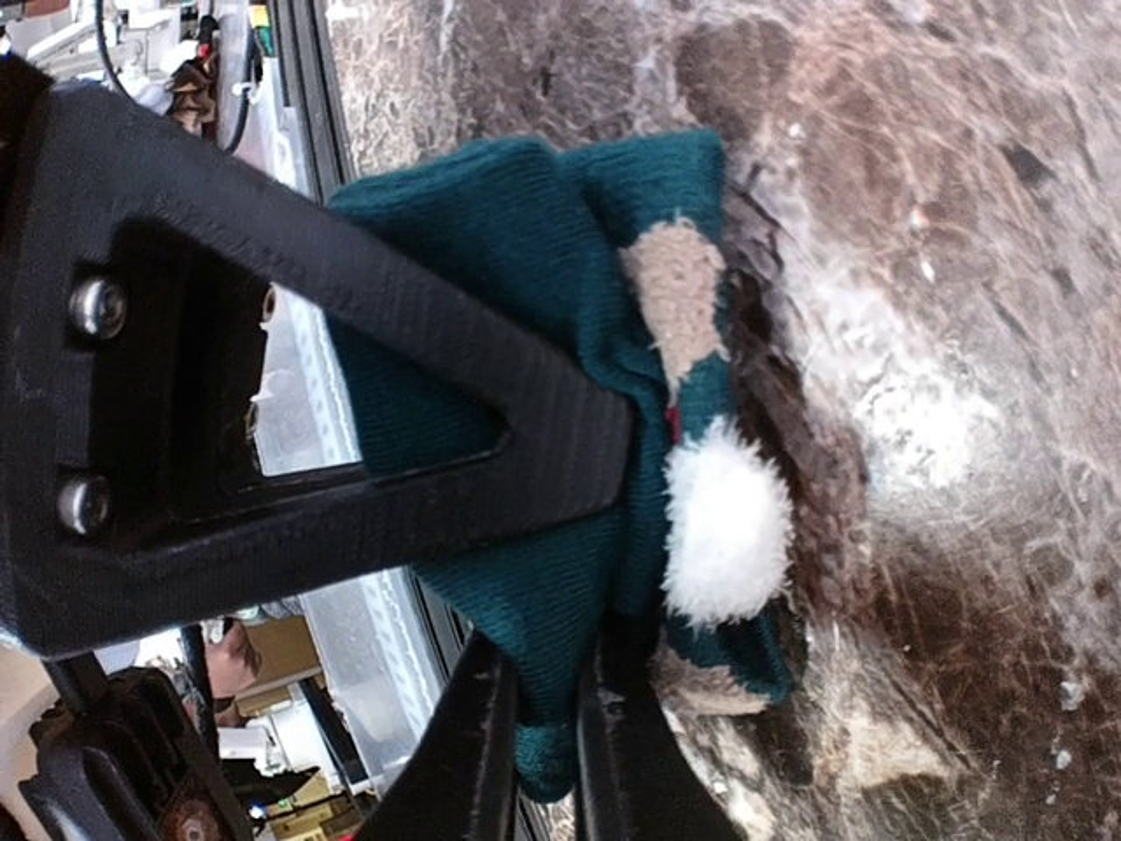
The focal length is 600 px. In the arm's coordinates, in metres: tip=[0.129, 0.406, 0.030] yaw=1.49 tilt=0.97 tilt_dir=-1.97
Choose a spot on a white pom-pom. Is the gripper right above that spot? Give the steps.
White pom-pom: at (722, 521)
Spot straight below the gripper: (656, 586)
Offset right in the picture ≈ 0.019 m
Offset up in the picture ≈ 0.024 m
Picture right, in the arm's axes = (cos(yaw), sin(yaw)) = (cos(1.49), sin(1.49)) = (0.081, 0.997)
Picture up, in the arm's axes = (-sin(yaw), cos(yaw)) = (-0.997, 0.081)
Move = offset right · picture right + offset up · picture up = 0.019 · (0.081, 0.997) + 0.024 · (-0.997, 0.081) = (-0.022, 0.021) m
New position = tip + move = (0.129, 0.406) + (-0.022, 0.021) = (0.107, 0.427) m
Length of the move = √((-0.022)² + 0.021²) = 0.030 m
Lined up (within 0.02 m)? 0.030 ≥ 0.02, so no
